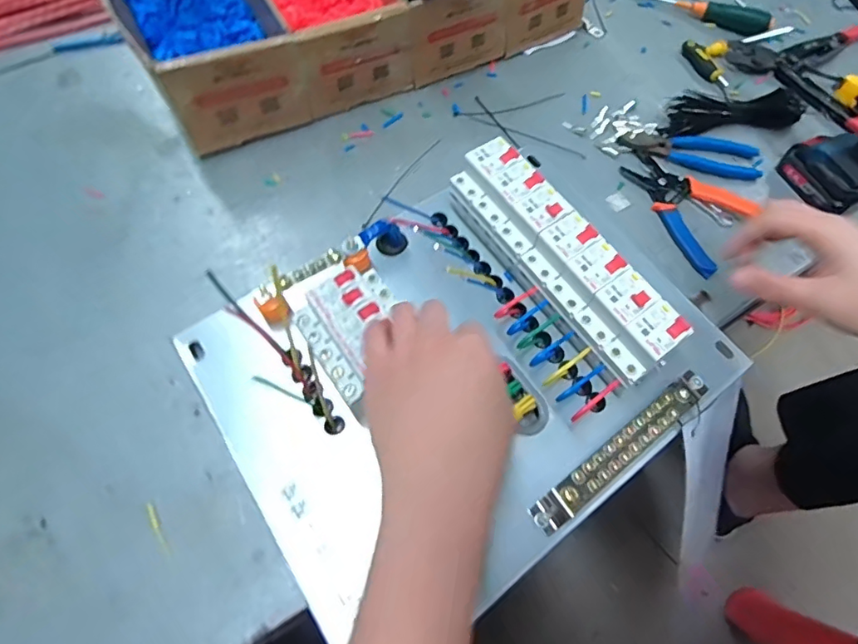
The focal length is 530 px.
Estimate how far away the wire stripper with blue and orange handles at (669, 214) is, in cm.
58.1
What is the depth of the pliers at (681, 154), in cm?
61.7
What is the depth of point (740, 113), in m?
0.640
